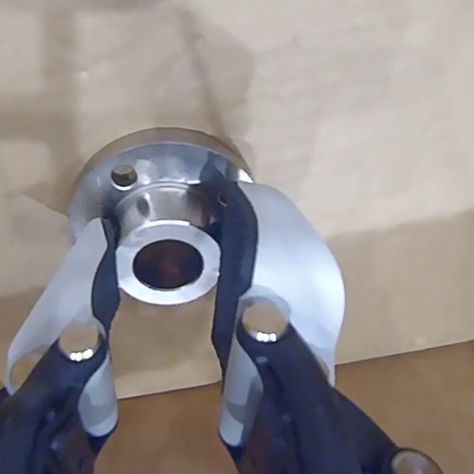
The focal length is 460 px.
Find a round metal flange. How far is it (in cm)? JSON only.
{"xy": [156, 181], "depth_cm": 11.8}
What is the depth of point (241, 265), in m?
0.099
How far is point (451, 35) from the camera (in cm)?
10.1
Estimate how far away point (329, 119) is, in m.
0.115
